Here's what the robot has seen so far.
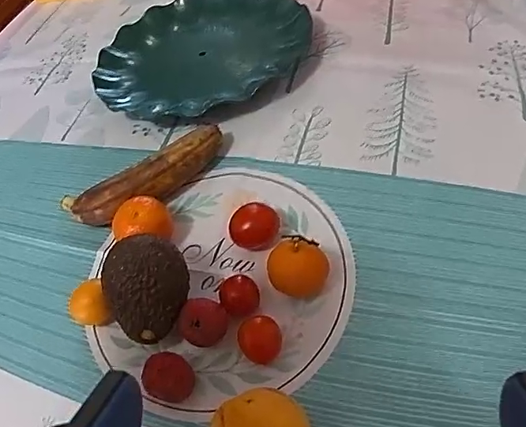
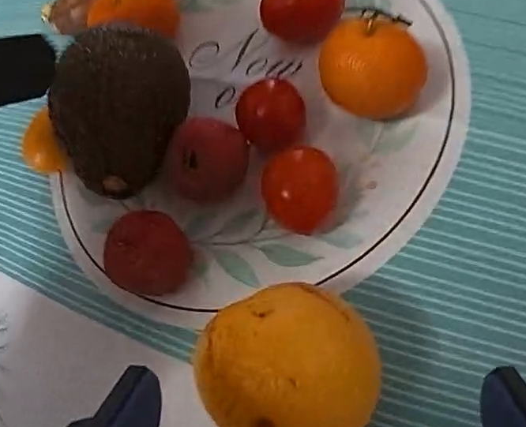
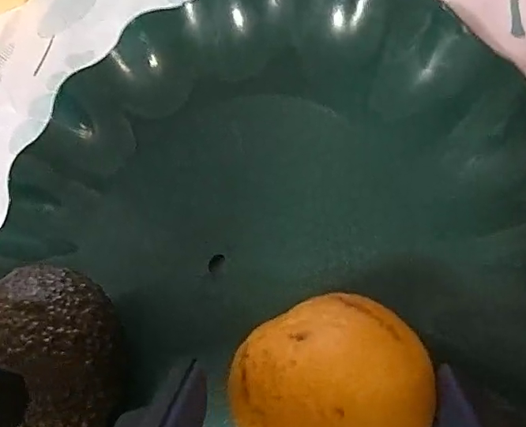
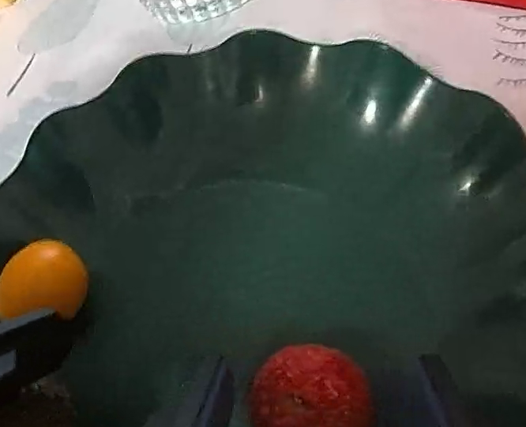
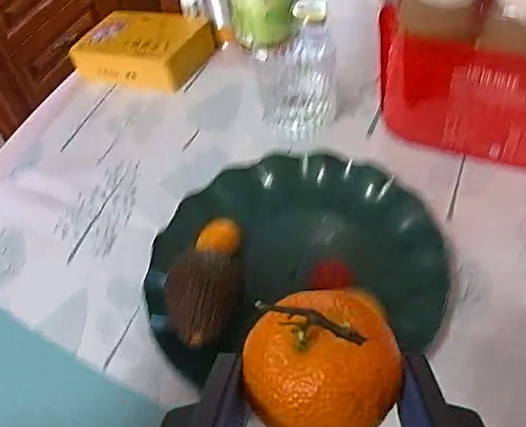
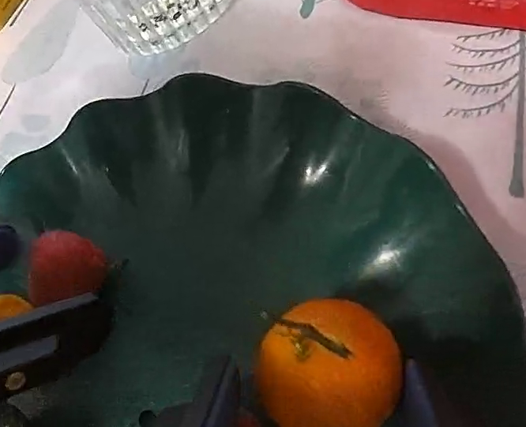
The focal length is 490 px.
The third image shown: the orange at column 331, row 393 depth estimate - 10.2 centimetres
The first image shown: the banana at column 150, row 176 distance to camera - 37.7 centimetres
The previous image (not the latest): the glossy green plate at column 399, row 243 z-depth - 38.5 centimetres
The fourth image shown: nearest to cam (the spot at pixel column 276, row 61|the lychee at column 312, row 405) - the lychee at column 312, row 405
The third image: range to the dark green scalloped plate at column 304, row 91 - 18.6 centimetres
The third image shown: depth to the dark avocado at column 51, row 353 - 14.1 centimetres
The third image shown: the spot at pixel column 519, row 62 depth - 16.2 centimetres
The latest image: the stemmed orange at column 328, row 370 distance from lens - 10.0 centimetres
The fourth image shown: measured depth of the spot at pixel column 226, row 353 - 14.8 centimetres
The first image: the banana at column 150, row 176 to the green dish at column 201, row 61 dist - 18.0 centimetres
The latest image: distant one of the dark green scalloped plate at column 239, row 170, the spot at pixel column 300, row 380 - the dark green scalloped plate at column 239, row 170
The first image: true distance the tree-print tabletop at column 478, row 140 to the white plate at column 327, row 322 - 20.6 centimetres
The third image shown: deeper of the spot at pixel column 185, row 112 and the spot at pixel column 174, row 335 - the spot at pixel column 185, row 112
